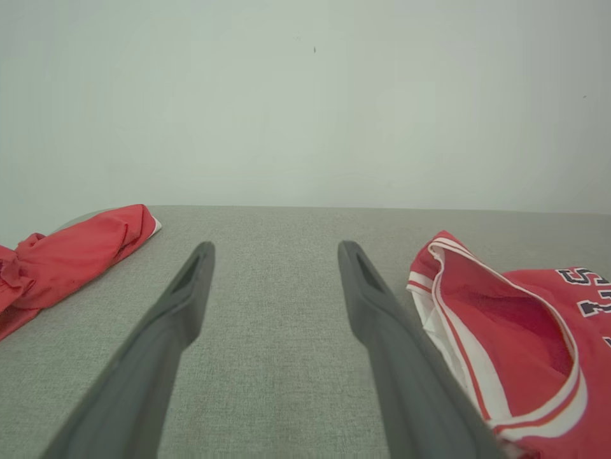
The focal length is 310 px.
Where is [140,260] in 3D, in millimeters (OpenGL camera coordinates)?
(-186, -35, -325)

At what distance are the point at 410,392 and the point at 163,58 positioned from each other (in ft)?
2.116

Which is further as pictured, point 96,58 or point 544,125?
point 544,125

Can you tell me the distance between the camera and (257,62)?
0.558 m

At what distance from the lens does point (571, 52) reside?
63.0 centimetres

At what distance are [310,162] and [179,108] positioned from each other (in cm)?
27.9

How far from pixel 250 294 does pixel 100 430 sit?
0.791ft

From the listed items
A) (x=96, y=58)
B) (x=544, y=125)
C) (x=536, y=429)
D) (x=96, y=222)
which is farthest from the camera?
(x=544, y=125)

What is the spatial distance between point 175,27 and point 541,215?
2.335ft

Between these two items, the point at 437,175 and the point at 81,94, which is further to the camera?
the point at 437,175

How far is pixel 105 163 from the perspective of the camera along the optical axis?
22.92 inches

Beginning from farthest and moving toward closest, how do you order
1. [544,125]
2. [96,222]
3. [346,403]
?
1. [544,125]
2. [96,222]
3. [346,403]

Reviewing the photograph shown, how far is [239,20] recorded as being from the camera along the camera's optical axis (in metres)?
0.530

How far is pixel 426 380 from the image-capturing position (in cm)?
6.3

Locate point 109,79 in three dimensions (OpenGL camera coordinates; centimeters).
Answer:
(-36.3, 28.0, -53.0)

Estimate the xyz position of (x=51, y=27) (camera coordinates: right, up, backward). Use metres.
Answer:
(-0.447, 0.361, -0.486)

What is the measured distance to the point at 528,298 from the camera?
24.9 centimetres

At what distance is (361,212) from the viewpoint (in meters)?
0.486

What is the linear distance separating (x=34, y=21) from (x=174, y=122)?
291mm

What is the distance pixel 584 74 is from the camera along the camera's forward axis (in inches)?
25.58

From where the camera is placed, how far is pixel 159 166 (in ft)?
1.971

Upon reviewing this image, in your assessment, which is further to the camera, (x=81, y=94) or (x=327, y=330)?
(x=81, y=94)

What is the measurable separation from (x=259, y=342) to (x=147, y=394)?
7.61 inches
